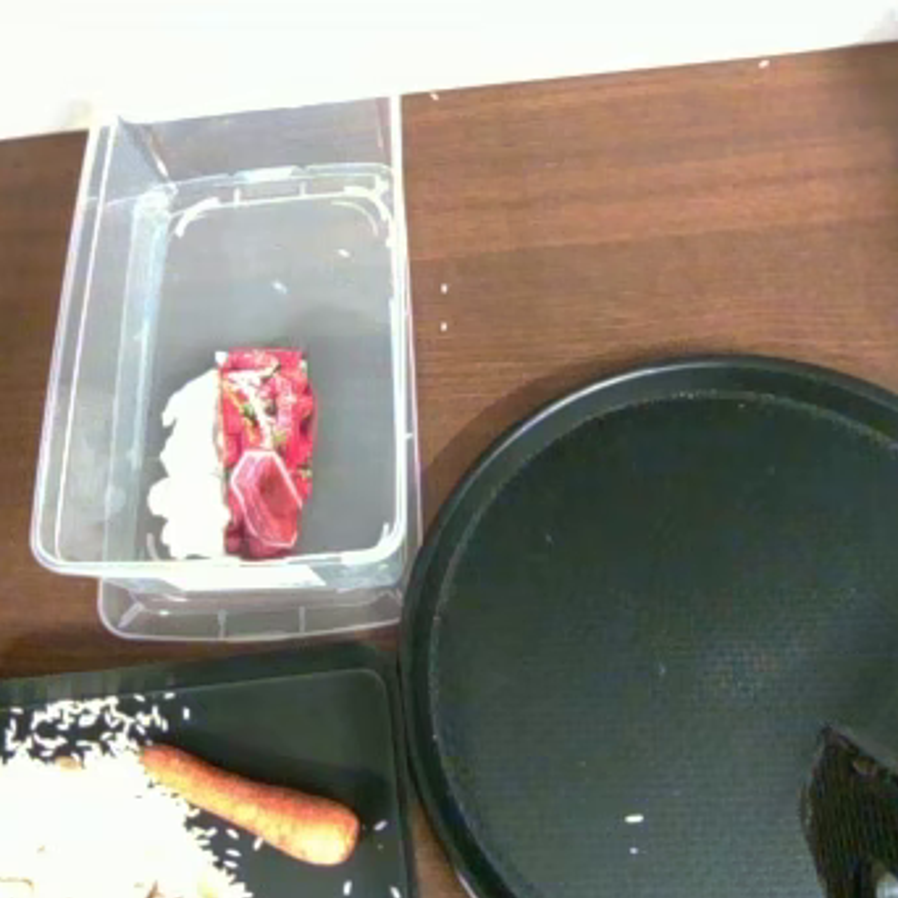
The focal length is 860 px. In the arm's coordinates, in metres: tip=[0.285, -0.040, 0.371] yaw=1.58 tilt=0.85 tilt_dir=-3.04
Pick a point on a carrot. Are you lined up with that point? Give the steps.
Carrot: at (256, 804)
Where the gripper would land if it went straight down: (464, 814)
Error right in the picture ≈ -0.106 m
Error up in the picture ≈ 0.003 m
Picture right, in the arm's axes = (cos(yaw), sin(yaw)) = (cos(1.58), sin(1.58)) = (-0.009, 1.000)
Picture up, in the arm's axes = (-sin(yaw), cos(yaw)) = (-1.000, -0.009)
Move = error right × picture right + error up × picture up = -0.106 × (-0.009, 1.000) + 0.003 × (-1.000, -0.009) = (-0.002, -0.106) m
Target = tip + move = (0.285, -0.040) + (-0.002, -0.106) = (0.283, -0.146) m
Distance to move = √((-0.002)² + (-0.106)²) = 0.106 m
Lined up (within 0.02 m)? 0.106 ≥ 0.02, so no
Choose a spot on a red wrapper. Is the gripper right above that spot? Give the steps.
Red wrapper: at (258, 452)
Where the gripper would land if it went straight down: (464, 814)
Error right in the picture ≈ -0.117 m
Error up in the picture ≈ 0.197 m
Picture right, in the arm's axes = (cos(yaw), sin(yaw)) = (cos(1.58), sin(1.58)) = (-0.009, 1.000)
Picture up, in the arm's axes = (-sin(yaw), cos(yaw)) = (-1.000, -0.009)
Move = error right × picture right + error up × picture up = -0.117 × (-0.009, 1.000) + 0.197 × (-1.000, -0.009) = (-0.196, -0.119) m
Target = tip + move = (0.285, -0.040) + (-0.196, -0.119) = (0.089, -0.159) m
Distance to move = √((-0.196)² + (-0.119)²) = 0.229 m
Lined up (within 0.02 m)? 0.229 ≥ 0.02, so no
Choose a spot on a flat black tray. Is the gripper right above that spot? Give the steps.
Flat black tray: at (342, 715)
Where the gripper would land if it went straight down: (464, 814)
Error right in the picture ≈ -0.067 m
Error up in the picture ≈ 0.051 m
Picture right, in the arm's axes = (cos(yaw), sin(yaw)) = (cos(1.58), sin(1.58)) = (-0.009, 1.000)
Picture up, in the arm's axes = (-sin(yaw), cos(yaw)) = (-1.000, -0.009)
Move = error right × picture right + error up × picture up = -0.067 × (-0.009, 1.000) + 0.051 × (-1.000, -0.009) = (-0.050, -0.067) m
Target = tip + move = (0.285, -0.040) + (-0.050, -0.067) = (0.235, -0.107) m
Distance to move = √((-0.050)² + (-0.067)²) = 0.084 m
Lined up (within 0.02 m)? 0.084 ≥ 0.02, so no
